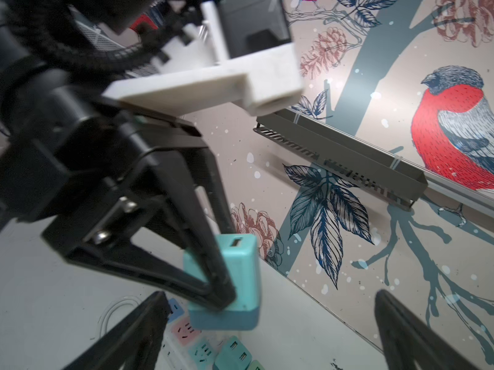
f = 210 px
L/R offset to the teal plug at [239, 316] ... 1.6 centimeters to the left.
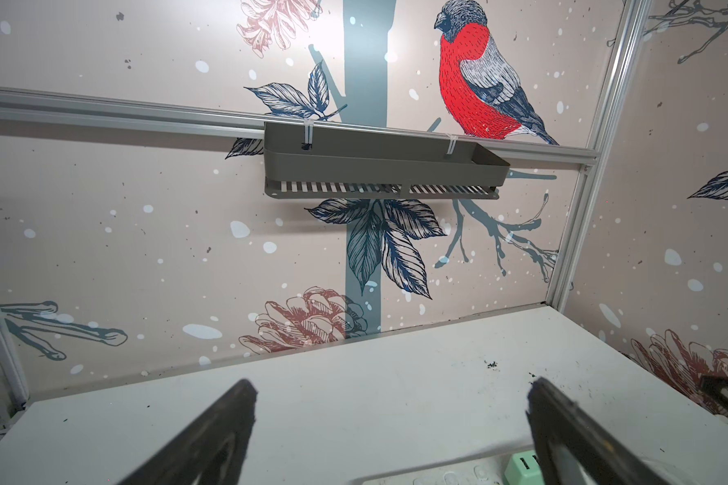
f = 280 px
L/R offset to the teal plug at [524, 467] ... 16.1 centimeters to the right.
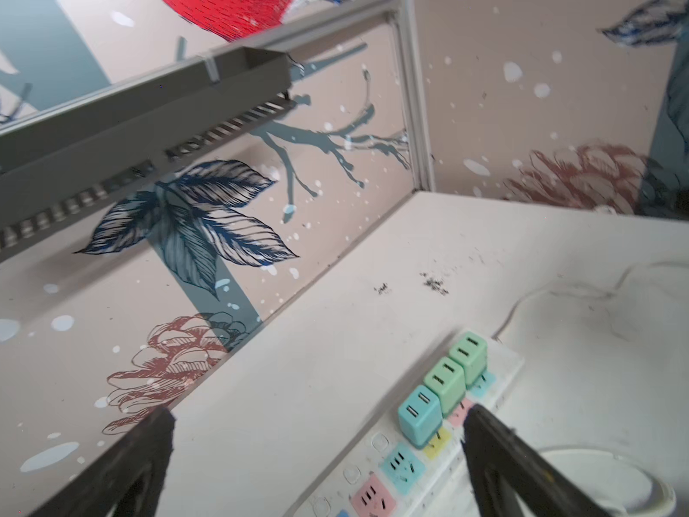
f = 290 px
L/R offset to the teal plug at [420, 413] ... 10.5 centimeters to the right.
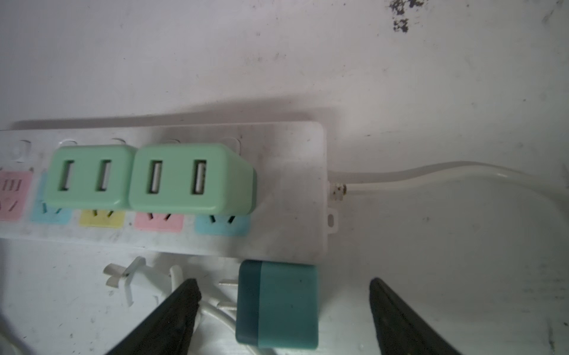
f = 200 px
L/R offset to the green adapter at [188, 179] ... 3.4 centimeters to the left.
